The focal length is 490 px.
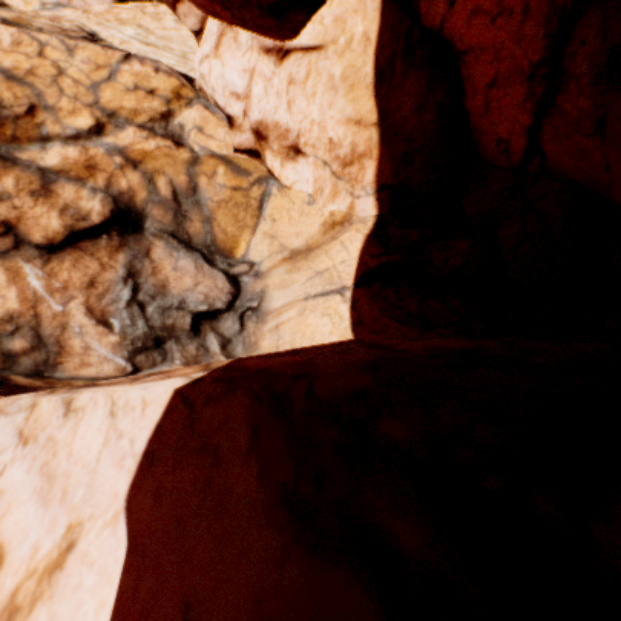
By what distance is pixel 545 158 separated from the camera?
11.0m

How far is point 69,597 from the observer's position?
15.0ft

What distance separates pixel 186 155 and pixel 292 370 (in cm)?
1204

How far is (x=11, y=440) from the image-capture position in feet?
22.1

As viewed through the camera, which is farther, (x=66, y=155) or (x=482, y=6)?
(x=66, y=155)

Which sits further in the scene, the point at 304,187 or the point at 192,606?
the point at 304,187

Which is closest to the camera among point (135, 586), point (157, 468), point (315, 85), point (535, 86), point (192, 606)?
point (192, 606)

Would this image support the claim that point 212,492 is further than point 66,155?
No

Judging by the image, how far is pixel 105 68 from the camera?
15176 mm

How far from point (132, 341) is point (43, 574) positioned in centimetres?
901

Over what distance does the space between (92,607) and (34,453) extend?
2.56 metres

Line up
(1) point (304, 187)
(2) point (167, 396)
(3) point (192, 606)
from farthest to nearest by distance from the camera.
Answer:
(1) point (304, 187), (2) point (167, 396), (3) point (192, 606)

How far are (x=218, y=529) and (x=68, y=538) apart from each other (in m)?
1.81

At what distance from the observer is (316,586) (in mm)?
3616

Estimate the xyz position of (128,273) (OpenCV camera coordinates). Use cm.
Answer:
(-527, -110, 1395)

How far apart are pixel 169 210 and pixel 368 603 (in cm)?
1349

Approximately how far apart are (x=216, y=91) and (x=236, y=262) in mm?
5829

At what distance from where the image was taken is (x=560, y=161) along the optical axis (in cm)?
1081

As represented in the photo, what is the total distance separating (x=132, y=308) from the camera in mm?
13679

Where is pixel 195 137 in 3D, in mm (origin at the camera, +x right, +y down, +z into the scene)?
(-3778, -5685, 15457)

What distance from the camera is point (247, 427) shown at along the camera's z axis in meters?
4.64

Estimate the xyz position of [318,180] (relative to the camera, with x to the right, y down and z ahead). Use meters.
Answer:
(0.21, -3.93, 14.36)

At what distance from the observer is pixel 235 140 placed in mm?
15590
